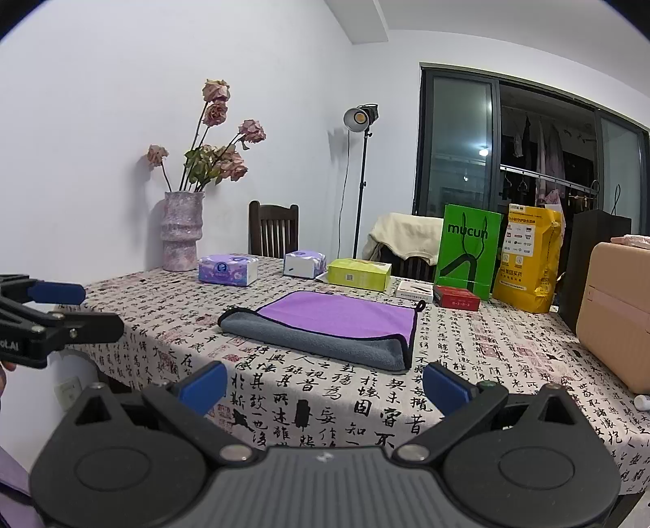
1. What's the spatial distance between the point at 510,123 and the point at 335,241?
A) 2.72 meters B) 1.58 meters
A
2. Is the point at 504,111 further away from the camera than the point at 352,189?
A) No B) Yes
B
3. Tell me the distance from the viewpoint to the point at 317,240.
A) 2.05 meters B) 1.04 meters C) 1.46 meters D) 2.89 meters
A
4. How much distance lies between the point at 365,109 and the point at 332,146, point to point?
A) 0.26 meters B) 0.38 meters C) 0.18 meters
B
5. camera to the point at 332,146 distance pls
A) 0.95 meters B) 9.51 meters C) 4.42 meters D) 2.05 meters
D
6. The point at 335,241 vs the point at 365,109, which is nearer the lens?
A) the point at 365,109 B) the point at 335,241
A
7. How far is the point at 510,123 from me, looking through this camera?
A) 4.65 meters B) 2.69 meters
B
